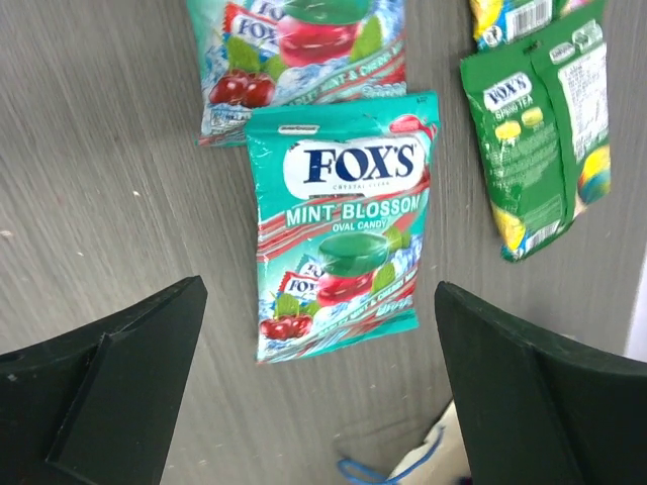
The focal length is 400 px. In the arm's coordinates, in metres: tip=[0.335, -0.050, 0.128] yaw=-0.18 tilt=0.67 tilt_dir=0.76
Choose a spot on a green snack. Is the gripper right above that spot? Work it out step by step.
Green snack: pixel (367, 44)
Spot straight below the gripper: (254, 225)
Error right in the picture: about 0.064 m
Error up in the picture: about 0.095 m
Picture right, in the arm's axes = (cos(yaw), sin(yaw)) = (cos(-0.18), sin(-0.18)) = (0.984, -0.179)
Picture up, in the arm's axes = (-sin(yaw), cos(yaw)) = (0.179, 0.984)
Move = error right * picture right + error up * picture up = 0.064 * (0.984, -0.179) + 0.095 * (0.179, 0.984) = (0.080, 0.082) m
Goal = tip + move = (0.335, -0.050) + (0.080, 0.082) = (0.415, 0.032) m
Distance to move = sqrt(0.080^2 + 0.082^2) = 0.115 m
Lined up (within 0.02 m)? 0.115 >= 0.02, so no
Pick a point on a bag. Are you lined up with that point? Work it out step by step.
Bag: pixel (275, 53)
Spot straight below the gripper: (254, 225)
Error right in the picture: about 0.013 m
Error up in the picture: about 0.088 m
Picture right, in the arm's axes = (cos(yaw), sin(yaw)) = (cos(-0.18), sin(-0.18)) = (0.984, -0.179)
Picture up, in the arm's axes = (-sin(yaw), cos(yaw)) = (0.179, 0.984)
Move = error right * picture right + error up * picture up = 0.013 * (0.984, -0.179) + 0.088 * (0.179, 0.984) = (0.029, 0.084) m
Goal = tip + move = (0.335, -0.050) + (0.029, 0.084) = (0.364, 0.034) m
Distance to move = sqrt(0.029^2 + 0.084^2) = 0.089 m
Lined up (within 0.02 m)? 0.089 >= 0.02, so no
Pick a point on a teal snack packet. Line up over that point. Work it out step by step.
Teal snack packet: pixel (340, 171)
Spot straight below the gripper: (254, 225)
Error right in the picture: about 0.052 m
Error up in the picture: about 0.028 m
Picture right, in the arm's axes = (cos(yaw), sin(yaw)) = (cos(-0.18), sin(-0.18)) = (0.984, -0.179)
Picture up, in the arm's axes = (-sin(yaw), cos(yaw)) = (0.179, 0.984)
Move = error right * picture right + error up * picture up = 0.052 * (0.984, -0.179) + 0.028 * (0.179, 0.984) = (0.056, 0.018) m
Goal = tip + move = (0.335, -0.050) + (0.056, 0.018) = (0.391, -0.032) m
Distance to move = sqrt(0.056^2 + 0.018^2) = 0.059 m
Already lined up (within 0.02 m)? 0.059 >= 0.02, so no
